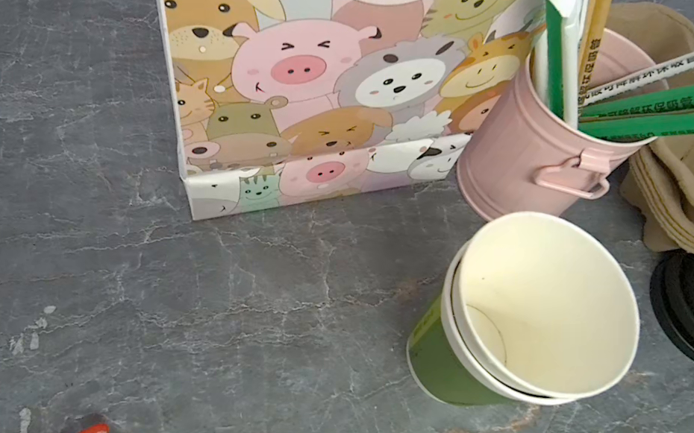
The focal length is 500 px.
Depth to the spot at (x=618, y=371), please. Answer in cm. 24.8
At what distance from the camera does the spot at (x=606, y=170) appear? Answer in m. 0.338
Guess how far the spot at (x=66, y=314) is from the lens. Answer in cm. 31.9
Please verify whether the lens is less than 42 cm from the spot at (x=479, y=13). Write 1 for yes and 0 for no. 1
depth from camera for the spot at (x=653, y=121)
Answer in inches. 12.9
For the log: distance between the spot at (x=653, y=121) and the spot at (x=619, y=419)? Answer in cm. 19.1
